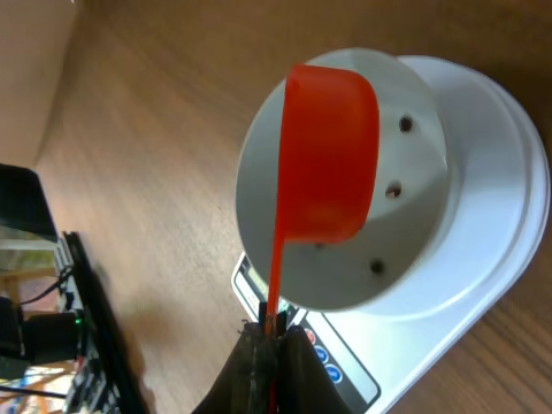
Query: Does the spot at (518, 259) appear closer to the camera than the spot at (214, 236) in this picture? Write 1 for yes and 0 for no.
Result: 1
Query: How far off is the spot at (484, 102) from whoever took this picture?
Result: 6.6 in
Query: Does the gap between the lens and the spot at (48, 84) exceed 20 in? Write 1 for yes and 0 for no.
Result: 1
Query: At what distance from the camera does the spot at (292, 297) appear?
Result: 7.0 in
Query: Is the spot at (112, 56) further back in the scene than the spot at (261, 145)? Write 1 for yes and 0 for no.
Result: 1
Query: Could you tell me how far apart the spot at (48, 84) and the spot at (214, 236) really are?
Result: 27.8 in
